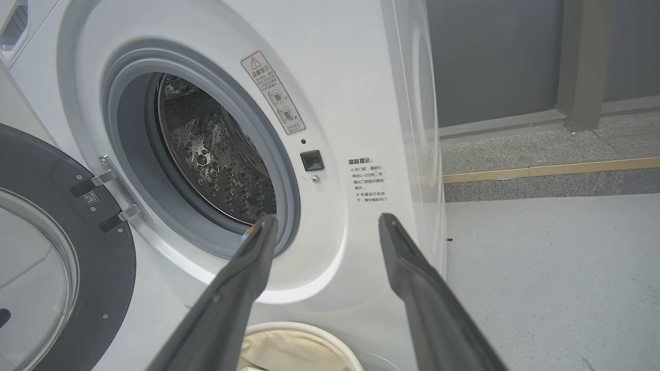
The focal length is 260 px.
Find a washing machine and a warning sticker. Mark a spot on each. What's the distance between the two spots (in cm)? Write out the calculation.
Washing machine: pixel (239, 110), depth ≈ 27.3 cm
Warning sticker: pixel (255, 63), depth ≈ 24.2 cm
Difference across the image ≈ 4.4 cm
Depth difference = 27.3 - 24.2 = 3.1 cm
Straight-line distance = sqrt(difference across the image^2 + depth difference^2) = sqrt(4.4^2 + 3.1^2) = 5.4 cm
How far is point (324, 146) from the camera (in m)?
0.262
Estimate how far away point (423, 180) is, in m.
0.289
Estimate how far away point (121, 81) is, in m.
0.322
